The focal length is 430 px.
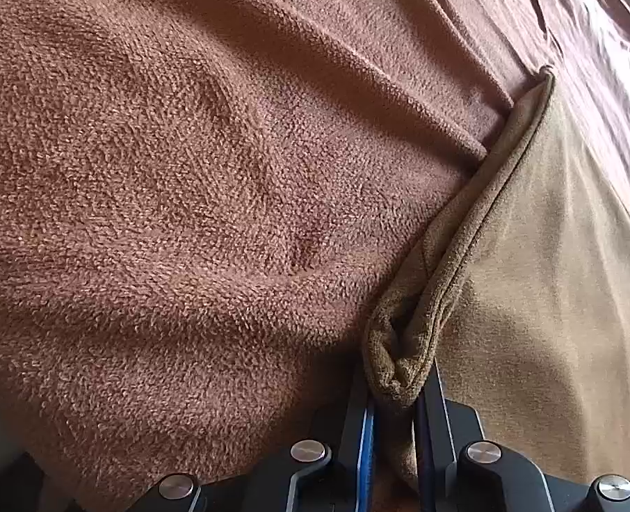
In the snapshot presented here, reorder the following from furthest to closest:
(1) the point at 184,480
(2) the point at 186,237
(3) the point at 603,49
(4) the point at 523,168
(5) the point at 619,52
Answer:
1. (5) the point at 619,52
2. (3) the point at 603,49
3. (4) the point at 523,168
4. (2) the point at 186,237
5. (1) the point at 184,480

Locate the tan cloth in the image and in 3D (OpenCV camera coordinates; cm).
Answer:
[558,253], at (12.1, -0.1, 18.9)

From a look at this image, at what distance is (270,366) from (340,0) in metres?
0.15

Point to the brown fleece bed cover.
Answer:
(168,108)

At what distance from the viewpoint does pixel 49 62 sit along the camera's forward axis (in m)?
0.08

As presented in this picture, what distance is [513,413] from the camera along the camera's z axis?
0.14m

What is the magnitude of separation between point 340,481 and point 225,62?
0.364 feet

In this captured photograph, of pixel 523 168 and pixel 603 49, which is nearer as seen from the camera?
pixel 523 168

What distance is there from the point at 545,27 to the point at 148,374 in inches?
18.02

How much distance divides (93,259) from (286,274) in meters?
0.05

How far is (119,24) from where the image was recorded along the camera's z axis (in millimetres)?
94

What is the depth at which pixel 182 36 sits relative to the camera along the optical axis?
0.11m

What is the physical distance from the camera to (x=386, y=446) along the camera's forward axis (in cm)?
10.8

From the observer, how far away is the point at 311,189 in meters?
0.12

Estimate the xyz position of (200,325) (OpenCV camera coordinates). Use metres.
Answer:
(-0.026, 0.015, 0.092)

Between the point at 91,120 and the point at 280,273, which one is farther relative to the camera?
the point at 280,273

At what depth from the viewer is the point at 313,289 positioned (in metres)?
0.11

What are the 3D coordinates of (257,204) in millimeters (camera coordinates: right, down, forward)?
(-15, -14, 113)

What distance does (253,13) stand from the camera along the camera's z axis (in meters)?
0.12
